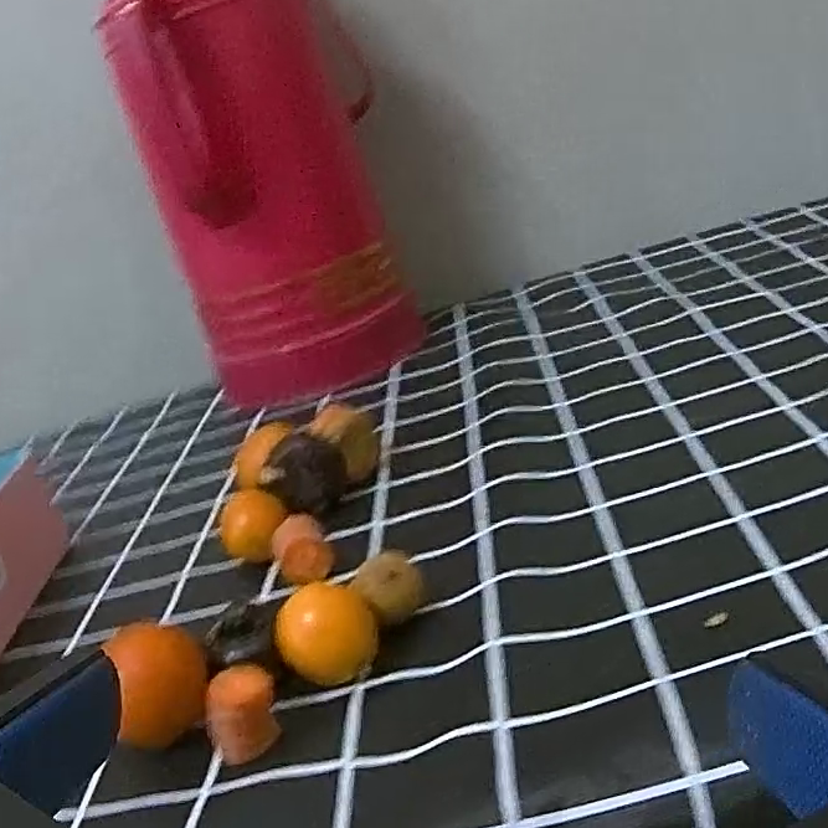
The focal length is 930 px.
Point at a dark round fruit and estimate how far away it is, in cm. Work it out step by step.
Pixel: (307, 469)
Edge pixels: (276, 449), (339, 497)
Span in the image = √((339 - 276)² + (497 - 449)²) = 79 px
Actual span ≈ 3.6 cm
Distance from the camera = focal length × actual span / span in the image = 930 × 3.6 / 79 = 42.4 cm
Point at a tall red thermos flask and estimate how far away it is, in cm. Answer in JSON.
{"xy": [211, 21], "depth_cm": 51.2}
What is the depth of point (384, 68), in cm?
66.3
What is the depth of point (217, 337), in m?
0.605
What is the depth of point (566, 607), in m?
0.297
